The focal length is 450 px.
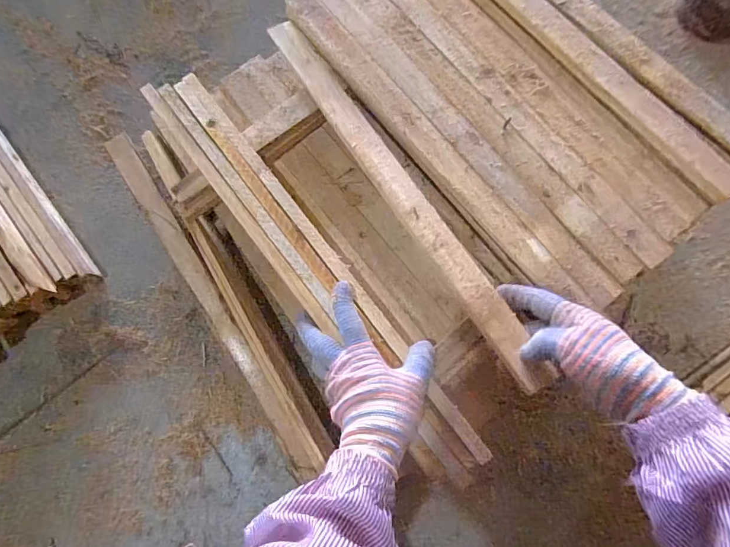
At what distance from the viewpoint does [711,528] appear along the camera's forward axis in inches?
11.93

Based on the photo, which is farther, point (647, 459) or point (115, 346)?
point (115, 346)

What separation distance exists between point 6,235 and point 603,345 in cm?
64.9

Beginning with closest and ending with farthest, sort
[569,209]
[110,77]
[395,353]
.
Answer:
[395,353] → [569,209] → [110,77]

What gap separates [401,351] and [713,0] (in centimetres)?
63.9

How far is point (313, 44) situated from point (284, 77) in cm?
6.5

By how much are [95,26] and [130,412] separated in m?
0.620

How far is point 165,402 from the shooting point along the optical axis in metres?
0.516

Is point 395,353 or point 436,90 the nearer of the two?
point 395,353

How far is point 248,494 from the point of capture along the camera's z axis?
0.501m

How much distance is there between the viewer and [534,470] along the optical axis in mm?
517

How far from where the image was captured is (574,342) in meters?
0.363

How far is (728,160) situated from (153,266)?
671 millimetres

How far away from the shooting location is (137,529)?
489mm

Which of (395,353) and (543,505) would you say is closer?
(395,353)

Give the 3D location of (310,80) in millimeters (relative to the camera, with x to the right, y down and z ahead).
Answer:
(-65, -228, 523)

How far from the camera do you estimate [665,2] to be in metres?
0.691

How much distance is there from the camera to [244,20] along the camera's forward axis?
2.218 ft

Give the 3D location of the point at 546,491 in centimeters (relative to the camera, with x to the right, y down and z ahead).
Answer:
(20.3, 24.6, 51.8)

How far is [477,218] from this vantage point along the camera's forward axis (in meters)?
0.468

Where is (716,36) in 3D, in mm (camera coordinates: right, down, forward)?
(487, -329, 654)

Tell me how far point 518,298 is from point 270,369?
0.261m

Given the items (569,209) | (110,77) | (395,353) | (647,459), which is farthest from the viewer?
(110,77)
